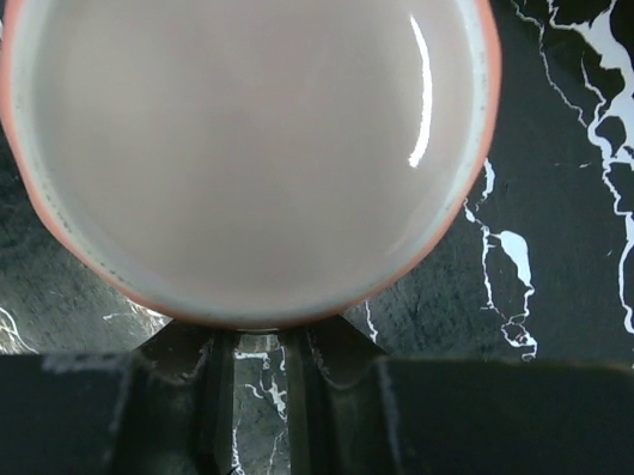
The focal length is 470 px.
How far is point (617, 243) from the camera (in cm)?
18.1
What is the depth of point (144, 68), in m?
0.066
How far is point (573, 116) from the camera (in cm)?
16.6
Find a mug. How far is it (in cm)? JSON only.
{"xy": [247, 111], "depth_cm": 6.9}
